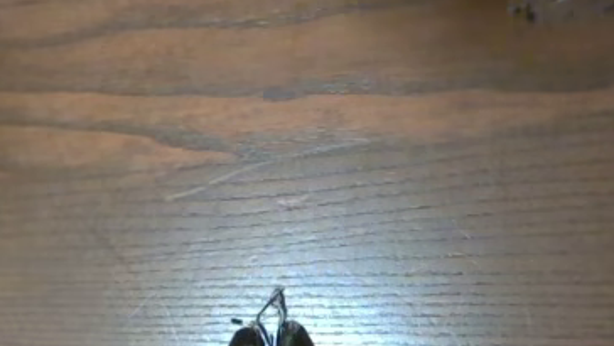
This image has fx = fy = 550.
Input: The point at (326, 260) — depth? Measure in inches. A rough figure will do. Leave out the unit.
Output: 8
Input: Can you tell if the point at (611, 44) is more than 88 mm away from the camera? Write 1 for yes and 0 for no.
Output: 1
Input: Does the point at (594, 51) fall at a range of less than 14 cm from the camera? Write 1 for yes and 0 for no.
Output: 0
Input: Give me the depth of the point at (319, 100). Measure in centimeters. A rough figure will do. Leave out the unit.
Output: 20
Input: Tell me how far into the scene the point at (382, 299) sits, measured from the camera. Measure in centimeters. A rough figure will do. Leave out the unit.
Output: 20
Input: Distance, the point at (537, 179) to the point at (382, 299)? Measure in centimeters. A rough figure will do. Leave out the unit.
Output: 7
